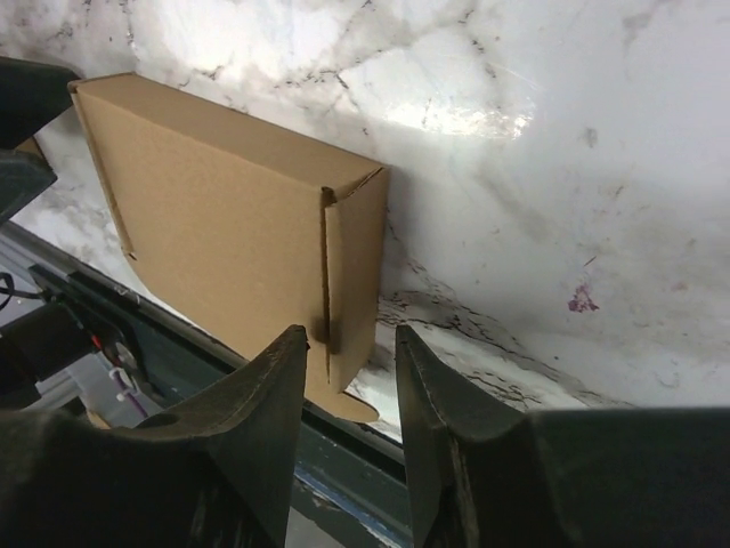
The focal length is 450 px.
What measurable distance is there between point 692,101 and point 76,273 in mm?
472

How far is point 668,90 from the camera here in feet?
0.275

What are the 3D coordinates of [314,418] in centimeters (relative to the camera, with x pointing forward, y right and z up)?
(26.8, -3.2, -8.5)

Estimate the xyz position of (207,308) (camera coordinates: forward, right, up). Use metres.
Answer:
(0.199, -0.072, -0.014)

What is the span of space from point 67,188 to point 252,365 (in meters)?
0.281

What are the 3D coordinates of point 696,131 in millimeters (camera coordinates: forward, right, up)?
(85, 63, 28)

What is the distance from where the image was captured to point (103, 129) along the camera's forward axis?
169mm

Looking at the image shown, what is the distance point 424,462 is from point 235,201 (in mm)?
101

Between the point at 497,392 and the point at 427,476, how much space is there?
9.1 centimetres

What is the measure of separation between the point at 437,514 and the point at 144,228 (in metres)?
0.178

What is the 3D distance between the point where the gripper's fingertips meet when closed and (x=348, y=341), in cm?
0.6

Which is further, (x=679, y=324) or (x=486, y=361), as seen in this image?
(x=486, y=361)

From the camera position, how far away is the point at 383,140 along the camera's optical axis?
0.129m

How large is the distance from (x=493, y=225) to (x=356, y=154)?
0.046 m

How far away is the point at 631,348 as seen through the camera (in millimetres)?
115

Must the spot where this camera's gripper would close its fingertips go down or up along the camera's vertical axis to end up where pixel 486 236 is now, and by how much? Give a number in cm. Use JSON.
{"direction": "up", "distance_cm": 3.1}

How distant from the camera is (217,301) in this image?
18.8 cm

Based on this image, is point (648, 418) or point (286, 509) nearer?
point (648, 418)

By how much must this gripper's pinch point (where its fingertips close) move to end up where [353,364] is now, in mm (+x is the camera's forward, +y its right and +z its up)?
(17, 1, -13)

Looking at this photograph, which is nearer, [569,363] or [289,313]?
[569,363]

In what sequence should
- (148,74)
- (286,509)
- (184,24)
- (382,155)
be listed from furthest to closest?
(148,74) → (184,24) → (382,155) → (286,509)

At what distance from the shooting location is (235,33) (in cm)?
14.2

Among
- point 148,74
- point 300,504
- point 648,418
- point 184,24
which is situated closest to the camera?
point 648,418

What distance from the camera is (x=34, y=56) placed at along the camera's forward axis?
0.234m

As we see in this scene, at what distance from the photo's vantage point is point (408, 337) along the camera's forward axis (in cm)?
12.9

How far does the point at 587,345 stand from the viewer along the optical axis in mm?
123

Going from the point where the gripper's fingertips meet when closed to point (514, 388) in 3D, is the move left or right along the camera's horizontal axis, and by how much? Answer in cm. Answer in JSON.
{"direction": "right", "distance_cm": 5.5}
